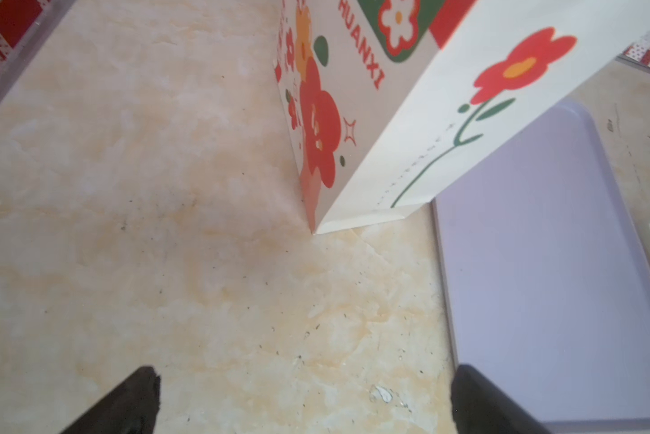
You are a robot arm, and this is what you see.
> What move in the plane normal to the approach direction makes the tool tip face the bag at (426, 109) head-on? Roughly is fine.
Right by 59 mm, then up by 64 mm
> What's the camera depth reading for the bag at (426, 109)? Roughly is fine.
Approximately 142 mm
